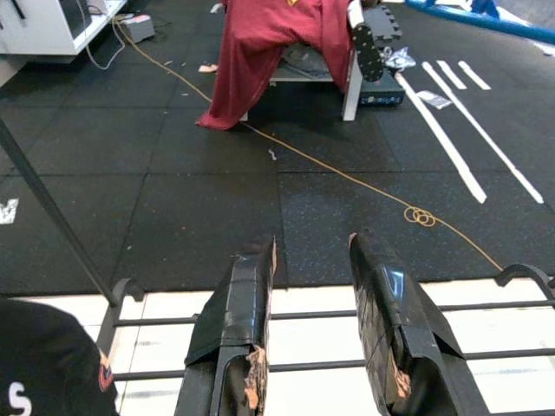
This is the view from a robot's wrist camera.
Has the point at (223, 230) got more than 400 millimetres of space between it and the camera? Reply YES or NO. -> YES
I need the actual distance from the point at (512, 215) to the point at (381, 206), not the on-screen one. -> 41.4 centimetres
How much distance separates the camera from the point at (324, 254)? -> 93.5 centimetres
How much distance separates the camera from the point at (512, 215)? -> 107.8 centimetres
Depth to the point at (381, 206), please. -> 106.7 centimetres
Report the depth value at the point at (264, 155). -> 120.3 centimetres
